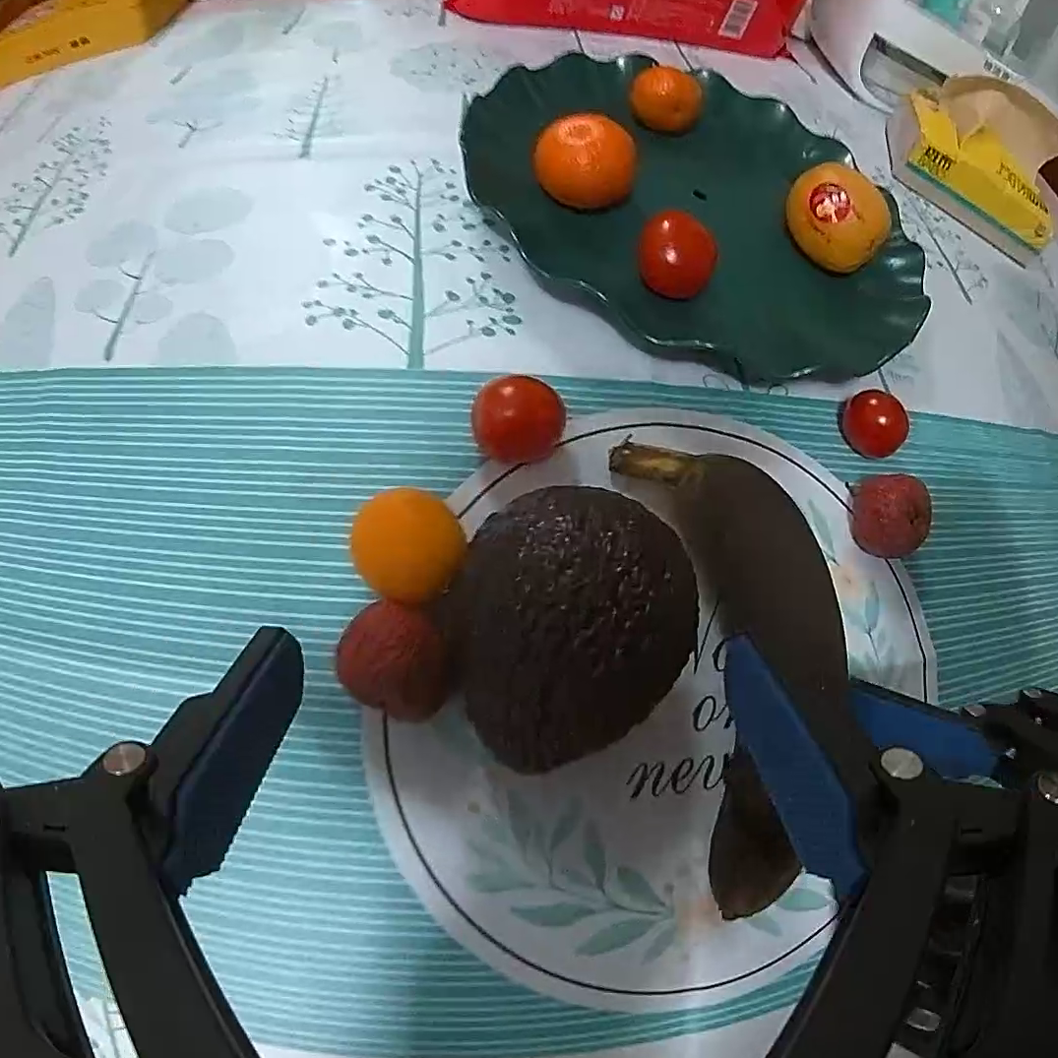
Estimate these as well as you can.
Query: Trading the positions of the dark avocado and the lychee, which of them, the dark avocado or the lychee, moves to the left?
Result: the dark avocado
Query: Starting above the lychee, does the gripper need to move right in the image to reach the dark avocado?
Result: yes
